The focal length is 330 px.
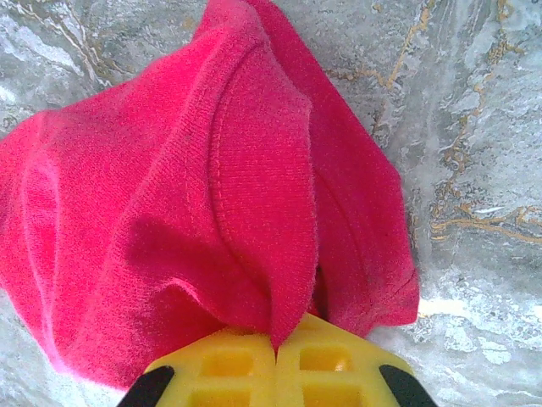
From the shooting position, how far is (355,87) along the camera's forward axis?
0.16 m

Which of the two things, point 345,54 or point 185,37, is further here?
point 185,37

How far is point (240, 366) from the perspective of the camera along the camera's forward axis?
2.84 inches

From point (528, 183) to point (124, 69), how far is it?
23.4 cm

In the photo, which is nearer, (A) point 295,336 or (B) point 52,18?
(A) point 295,336

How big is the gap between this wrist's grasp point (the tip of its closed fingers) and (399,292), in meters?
0.09

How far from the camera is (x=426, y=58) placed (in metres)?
0.14

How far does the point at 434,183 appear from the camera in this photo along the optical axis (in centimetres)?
15.7

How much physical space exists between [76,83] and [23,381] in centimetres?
40.7

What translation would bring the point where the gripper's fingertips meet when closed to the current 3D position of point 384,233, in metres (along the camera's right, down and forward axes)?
(0.051, -0.022, 0.060)

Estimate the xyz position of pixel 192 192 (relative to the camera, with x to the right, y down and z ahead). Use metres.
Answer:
(-0.019, -0.003, 0.078)

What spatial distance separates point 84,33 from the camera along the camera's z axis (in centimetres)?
22.0

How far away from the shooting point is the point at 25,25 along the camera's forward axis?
24.0cm

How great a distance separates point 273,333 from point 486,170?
12.8 cm

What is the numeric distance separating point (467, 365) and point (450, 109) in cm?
13.4

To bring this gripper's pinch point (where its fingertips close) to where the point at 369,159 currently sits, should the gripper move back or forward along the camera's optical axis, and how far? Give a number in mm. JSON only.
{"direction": "forward", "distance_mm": 60}

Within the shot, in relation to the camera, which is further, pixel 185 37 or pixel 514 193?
pixel 185 37

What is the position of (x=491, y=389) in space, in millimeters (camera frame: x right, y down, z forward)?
(116, 98, 174)

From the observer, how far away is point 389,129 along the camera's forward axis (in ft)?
0.52

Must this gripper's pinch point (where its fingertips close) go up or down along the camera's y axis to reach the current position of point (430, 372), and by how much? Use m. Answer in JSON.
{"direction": "down", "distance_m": 0.060}

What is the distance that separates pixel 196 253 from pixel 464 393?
0.18m

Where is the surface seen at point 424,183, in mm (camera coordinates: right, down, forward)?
(74, -10, 159)

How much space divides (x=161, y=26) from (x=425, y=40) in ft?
0.48

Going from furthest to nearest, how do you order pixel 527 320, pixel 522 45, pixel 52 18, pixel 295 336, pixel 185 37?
1. pixel 52 18
2. pixel 185 37
3. pixel 527 320
4. pixel 522 45
5. pixel 295 336

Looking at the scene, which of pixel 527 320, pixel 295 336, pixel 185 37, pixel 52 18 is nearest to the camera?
pixel 295 336

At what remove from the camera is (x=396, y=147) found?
0.16 metres

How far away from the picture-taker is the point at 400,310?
0.16 meters
